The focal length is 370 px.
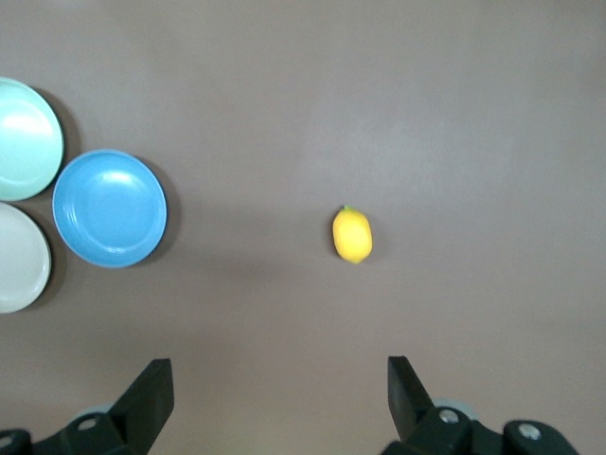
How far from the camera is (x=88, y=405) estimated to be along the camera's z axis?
685mm

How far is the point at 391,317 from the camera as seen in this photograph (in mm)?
635

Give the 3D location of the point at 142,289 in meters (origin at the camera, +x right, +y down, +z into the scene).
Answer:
(-0.291, 0.108, 0.652)

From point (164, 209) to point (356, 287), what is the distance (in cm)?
35.1

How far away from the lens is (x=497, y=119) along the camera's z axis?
0.587 meters

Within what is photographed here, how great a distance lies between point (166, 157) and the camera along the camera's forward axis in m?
0.621

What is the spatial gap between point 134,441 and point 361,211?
20.87 inches

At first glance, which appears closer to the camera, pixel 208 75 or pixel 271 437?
pixel 208 75

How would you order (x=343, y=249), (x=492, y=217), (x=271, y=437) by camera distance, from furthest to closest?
1. (x=271, y=437)
2. (x=492, y=217)
3. (x=343, y=249)

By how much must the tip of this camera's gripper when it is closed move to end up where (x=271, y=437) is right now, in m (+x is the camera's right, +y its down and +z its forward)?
(-0.052, 0.327, 0.511)

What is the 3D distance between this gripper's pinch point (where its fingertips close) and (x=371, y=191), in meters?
0.479

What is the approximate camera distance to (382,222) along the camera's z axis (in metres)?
0.616

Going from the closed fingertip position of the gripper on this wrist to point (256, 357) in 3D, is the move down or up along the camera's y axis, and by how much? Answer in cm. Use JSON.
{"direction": "down", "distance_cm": 17.1}

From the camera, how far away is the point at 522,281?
2.022 feet

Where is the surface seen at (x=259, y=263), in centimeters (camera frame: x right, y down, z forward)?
(-7.9, 6.0, 63.6)

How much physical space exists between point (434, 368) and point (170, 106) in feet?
2.096

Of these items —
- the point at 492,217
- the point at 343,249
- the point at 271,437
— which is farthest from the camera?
the point at 271,437

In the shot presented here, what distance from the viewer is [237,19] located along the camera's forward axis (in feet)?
1.930

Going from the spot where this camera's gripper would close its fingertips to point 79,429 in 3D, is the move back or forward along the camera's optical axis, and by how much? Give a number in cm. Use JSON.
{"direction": "back", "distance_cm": 6.4}

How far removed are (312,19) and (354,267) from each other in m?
0.410

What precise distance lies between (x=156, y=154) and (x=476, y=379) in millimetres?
681

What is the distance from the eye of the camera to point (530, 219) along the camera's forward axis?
60.3 centimetres

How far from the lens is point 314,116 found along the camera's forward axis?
0.601 m

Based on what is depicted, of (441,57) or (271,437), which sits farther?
(271,437)

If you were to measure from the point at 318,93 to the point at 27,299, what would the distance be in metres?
0.626

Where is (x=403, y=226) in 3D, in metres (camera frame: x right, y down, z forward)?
(0.165, -0.005, 0.615)

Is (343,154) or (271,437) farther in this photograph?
(271,437)
